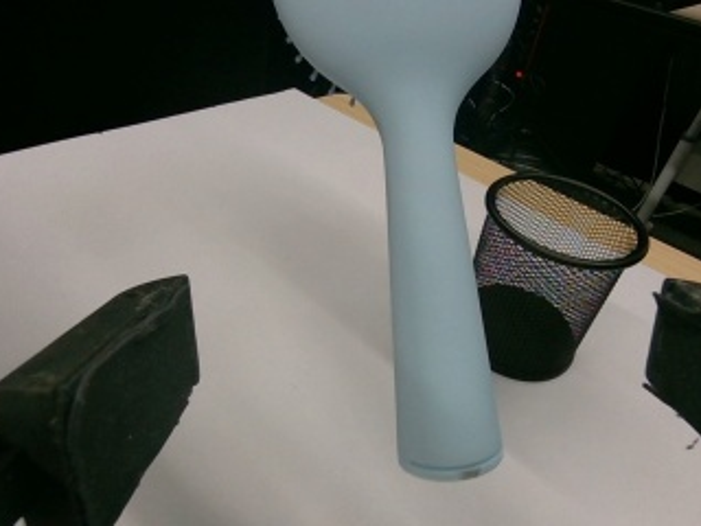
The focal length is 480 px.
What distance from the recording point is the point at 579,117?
1.585 m

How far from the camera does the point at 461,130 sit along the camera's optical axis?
75.11 inches

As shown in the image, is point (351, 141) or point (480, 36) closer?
point (480, 36)

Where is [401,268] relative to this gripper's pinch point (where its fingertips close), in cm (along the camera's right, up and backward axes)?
(-0.2, 0.5, -0.8)

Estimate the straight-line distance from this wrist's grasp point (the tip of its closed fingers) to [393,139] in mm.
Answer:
42

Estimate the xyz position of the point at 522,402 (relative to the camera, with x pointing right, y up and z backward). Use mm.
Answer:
(102, -82, -274)

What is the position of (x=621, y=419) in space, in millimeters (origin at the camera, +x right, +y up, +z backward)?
(160, -93, -271)

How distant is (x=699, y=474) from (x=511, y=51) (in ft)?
6.181

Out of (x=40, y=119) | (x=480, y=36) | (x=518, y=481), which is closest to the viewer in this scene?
(x=480, y=36)

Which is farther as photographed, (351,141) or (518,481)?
(351,141)

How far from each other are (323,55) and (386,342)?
0.677ft

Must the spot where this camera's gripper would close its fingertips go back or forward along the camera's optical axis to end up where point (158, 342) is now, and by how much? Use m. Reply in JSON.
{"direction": "back", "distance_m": 0.038}

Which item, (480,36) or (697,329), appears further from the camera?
(480,36)

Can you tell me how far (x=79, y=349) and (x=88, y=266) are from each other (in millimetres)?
296

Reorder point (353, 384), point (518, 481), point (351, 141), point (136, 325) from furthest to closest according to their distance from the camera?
1. point (351, 141)
2. point (353, 384)
3. point (518, 481)
4. point (136, 325)

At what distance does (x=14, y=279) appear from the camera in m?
0.309

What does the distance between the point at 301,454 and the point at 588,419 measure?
0.166 metres

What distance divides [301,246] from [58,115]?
0.788 meters

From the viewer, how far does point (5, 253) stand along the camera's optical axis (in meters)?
0.327

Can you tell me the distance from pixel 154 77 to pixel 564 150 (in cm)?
135.4

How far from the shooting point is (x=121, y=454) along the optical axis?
0.066m

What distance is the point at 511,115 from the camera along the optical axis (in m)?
1.978

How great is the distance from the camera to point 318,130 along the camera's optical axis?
0.524m

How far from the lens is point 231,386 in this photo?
0.265 meters

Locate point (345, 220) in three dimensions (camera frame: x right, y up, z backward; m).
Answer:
(-0.004, 0.036, -0.399)

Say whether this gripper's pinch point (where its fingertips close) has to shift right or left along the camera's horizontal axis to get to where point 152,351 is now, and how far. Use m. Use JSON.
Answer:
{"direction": "left", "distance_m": 0.045}

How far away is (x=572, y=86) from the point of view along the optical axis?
1609 millimetres
